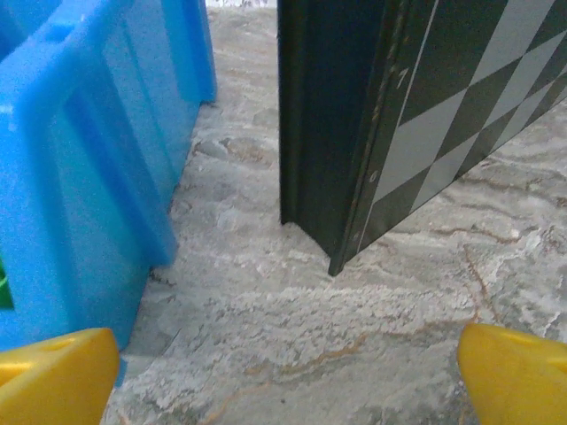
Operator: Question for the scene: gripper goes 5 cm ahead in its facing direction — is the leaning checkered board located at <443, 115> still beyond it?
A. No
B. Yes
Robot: B. Yes
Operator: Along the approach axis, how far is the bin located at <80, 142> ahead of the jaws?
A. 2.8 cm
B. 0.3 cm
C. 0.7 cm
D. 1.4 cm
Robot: A. 2.8 cm
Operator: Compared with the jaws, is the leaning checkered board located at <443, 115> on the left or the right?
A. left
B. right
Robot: B. right
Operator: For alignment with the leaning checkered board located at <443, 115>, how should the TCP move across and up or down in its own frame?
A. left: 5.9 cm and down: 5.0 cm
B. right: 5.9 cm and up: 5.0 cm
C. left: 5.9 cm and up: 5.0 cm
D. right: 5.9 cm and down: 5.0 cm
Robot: B. right: 5.9 cm and up: 5.0 cm
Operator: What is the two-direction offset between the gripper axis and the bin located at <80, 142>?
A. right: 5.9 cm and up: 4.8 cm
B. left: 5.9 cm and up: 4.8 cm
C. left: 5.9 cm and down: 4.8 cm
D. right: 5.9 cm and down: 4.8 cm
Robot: B. left: 5.9 cm and up: 4.8 cm
